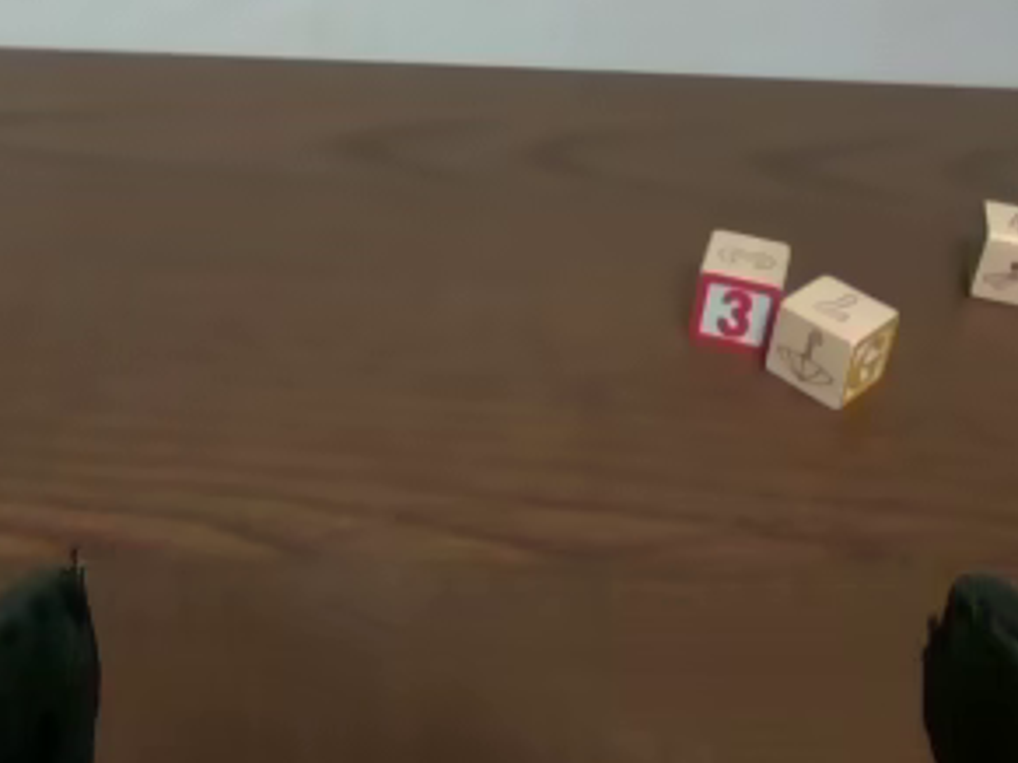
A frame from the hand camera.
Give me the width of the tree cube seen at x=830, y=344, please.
3.9 cm

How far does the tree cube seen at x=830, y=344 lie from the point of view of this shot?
37.9 cm

